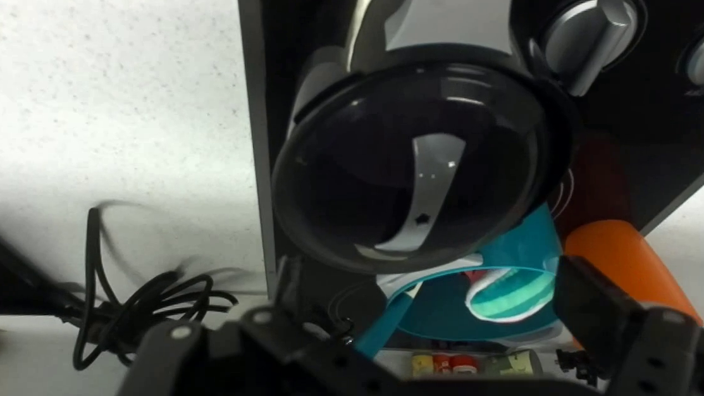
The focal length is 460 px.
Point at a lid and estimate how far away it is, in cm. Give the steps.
Position in the image: (405, 176)
Opposite edges: (272, 187), (537, 151)
Size in the image = sqrt((537 - 272)**2 + (187 - 151)**2) = 267 px
True size ~ 9.7 cm
Depth = focal length * true size / size in the image = 460 * 9.7 / 267 = 16.7 cm
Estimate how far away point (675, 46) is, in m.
0.228
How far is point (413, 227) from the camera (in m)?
0.185
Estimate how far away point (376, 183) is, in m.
0.170
